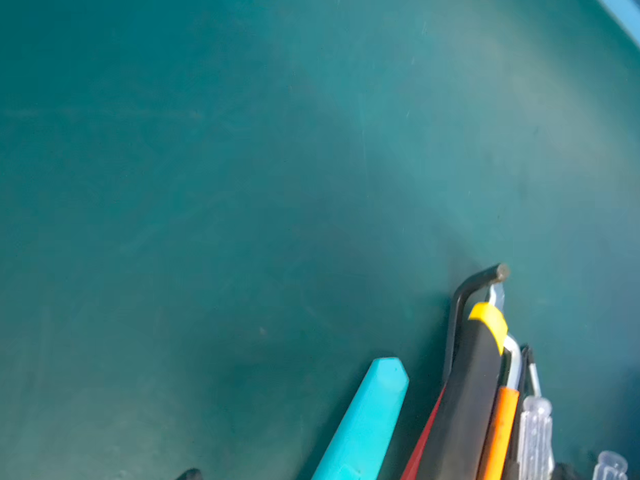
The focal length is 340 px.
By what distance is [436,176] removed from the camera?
22.1cm

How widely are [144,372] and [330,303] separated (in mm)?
87

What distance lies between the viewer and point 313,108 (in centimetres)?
21.4

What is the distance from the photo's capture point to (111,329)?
0.160 meters

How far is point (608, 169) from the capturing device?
26.7 cm

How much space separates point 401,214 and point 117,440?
6.70 inches

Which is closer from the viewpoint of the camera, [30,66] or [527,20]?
[30,66]

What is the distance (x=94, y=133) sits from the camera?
183 millimetres

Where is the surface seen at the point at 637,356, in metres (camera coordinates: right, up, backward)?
(0.242, -0.082, -0.218)

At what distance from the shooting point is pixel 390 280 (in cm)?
19.3

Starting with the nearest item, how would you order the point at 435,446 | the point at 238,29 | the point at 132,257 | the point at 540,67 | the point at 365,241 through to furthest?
1. the point at 435,446
2. the point at 132,257
3. the point at 365,241
4. the point at 238,29
5. the point at 540,67

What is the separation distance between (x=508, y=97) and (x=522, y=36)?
6.9cm

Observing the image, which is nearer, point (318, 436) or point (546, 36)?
point (318, 436)

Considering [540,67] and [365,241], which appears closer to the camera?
[365,241]

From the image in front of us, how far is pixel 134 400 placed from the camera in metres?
0.153

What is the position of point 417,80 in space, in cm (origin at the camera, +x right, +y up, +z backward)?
(7.0, 10.3, -24.1)

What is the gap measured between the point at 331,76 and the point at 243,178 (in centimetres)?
8.6

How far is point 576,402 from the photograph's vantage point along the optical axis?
19.6 cm

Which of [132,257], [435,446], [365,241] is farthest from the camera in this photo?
[365,241]

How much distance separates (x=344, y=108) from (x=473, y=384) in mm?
167

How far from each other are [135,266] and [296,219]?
0.076 metres

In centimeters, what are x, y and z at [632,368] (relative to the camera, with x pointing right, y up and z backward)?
(23.4, -8.9, -21.4)

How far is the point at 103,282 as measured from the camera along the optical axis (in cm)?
16.4
